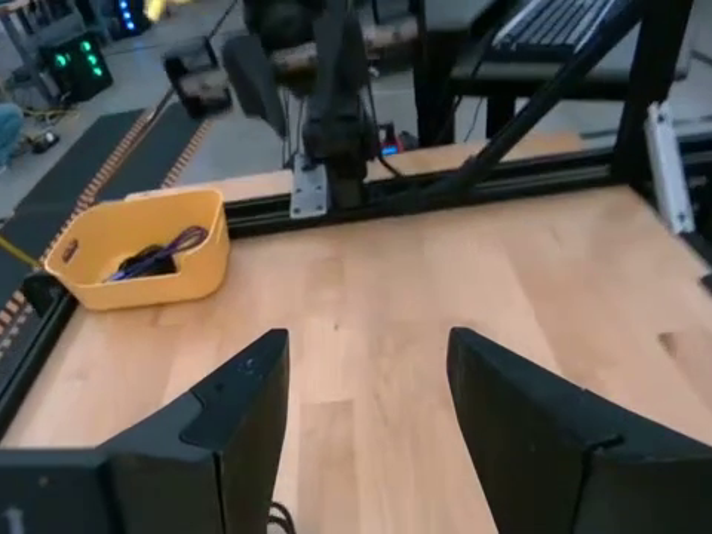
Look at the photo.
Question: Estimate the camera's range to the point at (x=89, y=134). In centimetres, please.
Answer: About 348.0cm.

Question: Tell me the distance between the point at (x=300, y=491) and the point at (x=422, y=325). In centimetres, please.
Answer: Approximately 20.2cm.

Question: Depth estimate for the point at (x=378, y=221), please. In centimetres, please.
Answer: The camera is 64.8cm from the point at (x=378, y=221).

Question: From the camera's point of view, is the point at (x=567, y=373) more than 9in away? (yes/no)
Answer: yes

